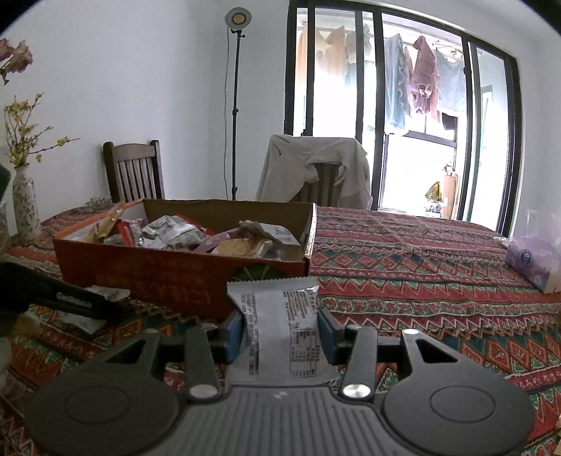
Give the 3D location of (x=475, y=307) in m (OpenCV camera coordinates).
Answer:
(0.242, 0.067, 0.253)

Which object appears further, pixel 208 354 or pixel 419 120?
pixel 419 120

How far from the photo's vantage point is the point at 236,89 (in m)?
1.547

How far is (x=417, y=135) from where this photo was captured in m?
3.041

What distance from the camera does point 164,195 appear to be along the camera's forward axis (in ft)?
4.065

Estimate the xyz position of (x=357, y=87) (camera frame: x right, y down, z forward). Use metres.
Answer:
(0.617, -1.354, 1.751)

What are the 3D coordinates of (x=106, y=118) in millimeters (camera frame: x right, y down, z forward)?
(-708, -544, 771)

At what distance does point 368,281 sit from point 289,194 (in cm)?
96.7

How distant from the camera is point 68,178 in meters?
0.652

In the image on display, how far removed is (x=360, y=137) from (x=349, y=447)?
218.5 centimetres

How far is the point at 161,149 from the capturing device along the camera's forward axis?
1253mm

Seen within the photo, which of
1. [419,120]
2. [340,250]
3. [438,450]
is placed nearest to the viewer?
[438,450]

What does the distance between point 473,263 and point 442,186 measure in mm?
3722

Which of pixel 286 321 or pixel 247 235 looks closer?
pixel 286 321

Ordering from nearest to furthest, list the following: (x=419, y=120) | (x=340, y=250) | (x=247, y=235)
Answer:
(x=247, y=235) → (x=340, y=250) → (x=419, y=120)

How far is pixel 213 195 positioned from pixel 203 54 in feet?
3.764

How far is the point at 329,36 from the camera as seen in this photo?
1.842m

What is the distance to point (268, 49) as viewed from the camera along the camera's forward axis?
5.213 feet

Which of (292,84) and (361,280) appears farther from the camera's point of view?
(292,84)

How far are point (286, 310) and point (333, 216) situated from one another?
20.55 inches

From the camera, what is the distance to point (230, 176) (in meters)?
1.863

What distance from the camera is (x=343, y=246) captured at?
438mm

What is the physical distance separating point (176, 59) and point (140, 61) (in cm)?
38.7
